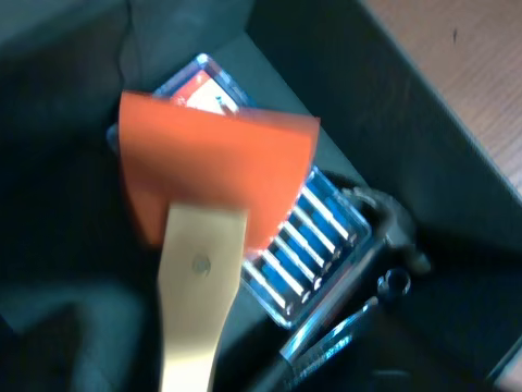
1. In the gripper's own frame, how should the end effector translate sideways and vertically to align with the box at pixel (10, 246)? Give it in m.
0.101 meters to the left; 0.022 meters down
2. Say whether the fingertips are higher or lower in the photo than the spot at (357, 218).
lower
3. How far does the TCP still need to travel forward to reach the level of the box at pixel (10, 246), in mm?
~67 millimeters
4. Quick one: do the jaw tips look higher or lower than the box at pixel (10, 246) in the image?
lower
